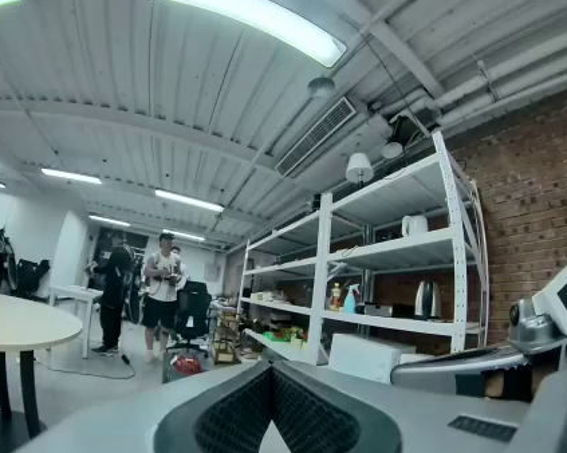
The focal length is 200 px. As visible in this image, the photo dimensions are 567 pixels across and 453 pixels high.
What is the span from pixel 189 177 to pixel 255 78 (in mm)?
2104

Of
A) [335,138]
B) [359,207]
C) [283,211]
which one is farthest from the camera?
[283,211]

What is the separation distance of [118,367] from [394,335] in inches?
109.48

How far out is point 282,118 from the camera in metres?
2.109

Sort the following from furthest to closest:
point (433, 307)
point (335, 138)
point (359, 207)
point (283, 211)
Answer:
point (283, 211) → point (335, 138) → point (359, 207) → point (433, 307)

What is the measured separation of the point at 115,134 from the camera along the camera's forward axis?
220.4cm

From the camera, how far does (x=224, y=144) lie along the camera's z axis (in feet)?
7.732

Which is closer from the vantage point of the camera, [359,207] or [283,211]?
[359,207]

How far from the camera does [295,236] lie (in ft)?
8.025

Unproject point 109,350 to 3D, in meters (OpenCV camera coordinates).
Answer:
(-2.143, 1.434, 1.671)

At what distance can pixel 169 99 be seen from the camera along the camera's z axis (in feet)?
6.094

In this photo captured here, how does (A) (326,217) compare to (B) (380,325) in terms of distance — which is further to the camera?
(A) (326,217)

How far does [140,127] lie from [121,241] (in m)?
1.368

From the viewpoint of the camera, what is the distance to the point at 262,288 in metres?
3.802

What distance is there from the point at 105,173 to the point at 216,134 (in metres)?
2.563

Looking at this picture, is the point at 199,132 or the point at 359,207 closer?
the point at 359,207

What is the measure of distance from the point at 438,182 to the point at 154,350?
370.5cm

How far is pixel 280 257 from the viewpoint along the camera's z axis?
11.367 feet

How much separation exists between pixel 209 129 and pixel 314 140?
1.217 metres

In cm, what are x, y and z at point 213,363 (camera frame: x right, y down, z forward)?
(-95.3, 186.8, 227.7)

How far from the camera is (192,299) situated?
8.215 feet

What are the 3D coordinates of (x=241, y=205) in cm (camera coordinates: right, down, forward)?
(-84.4, -43.9, 414.3)

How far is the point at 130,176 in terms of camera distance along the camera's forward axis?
316.8 cm
